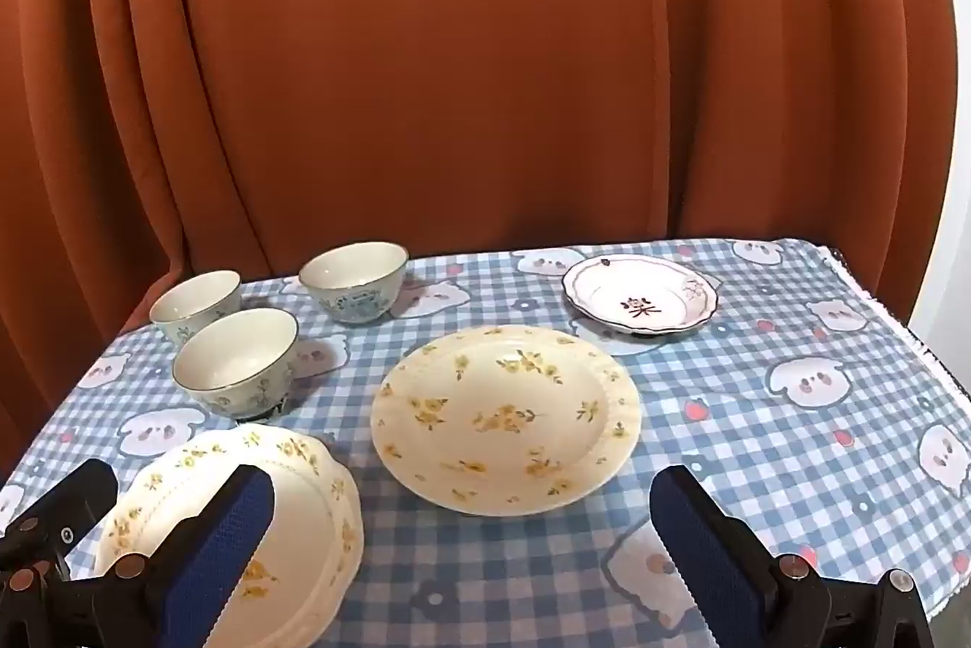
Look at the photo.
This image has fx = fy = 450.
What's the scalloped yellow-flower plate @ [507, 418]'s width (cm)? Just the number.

20.3

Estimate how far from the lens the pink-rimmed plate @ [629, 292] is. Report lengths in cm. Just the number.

51.4

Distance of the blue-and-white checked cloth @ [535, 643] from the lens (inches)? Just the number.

8.5

